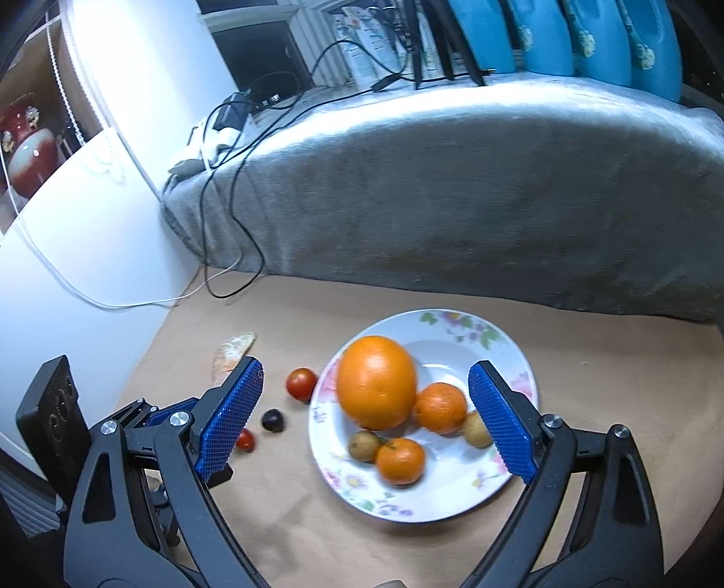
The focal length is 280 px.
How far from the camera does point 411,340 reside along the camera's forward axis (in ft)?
0.801

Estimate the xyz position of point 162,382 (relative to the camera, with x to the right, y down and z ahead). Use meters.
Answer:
(-0.322, 0.156, 0.341)

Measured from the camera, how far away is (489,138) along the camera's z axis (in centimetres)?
14.7

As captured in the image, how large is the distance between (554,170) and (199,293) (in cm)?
56.4

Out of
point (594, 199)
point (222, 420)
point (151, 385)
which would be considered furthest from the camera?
point (151, 385)

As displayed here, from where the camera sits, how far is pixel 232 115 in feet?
1.073

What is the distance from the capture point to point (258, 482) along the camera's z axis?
203 mm

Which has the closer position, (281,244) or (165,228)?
(281,244)

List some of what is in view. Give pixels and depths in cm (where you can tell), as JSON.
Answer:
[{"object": "flowered white plate", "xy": [453, 495], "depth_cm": 13.8}, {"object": "grey blanket", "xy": [453, 190], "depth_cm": 18.9}, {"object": "white panel", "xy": [91, 272]}]

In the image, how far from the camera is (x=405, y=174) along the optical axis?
0.646 feet

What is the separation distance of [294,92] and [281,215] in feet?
2.506

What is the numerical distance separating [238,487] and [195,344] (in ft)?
0.816

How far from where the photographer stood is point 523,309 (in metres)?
0.239

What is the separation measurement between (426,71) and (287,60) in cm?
72.4

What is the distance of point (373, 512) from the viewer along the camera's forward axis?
0.141 m

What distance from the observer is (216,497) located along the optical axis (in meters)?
0.194

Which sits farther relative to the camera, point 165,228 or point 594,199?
point 165,228

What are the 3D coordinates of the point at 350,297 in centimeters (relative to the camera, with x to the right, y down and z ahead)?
(-1.6, 1.4, 33.3)
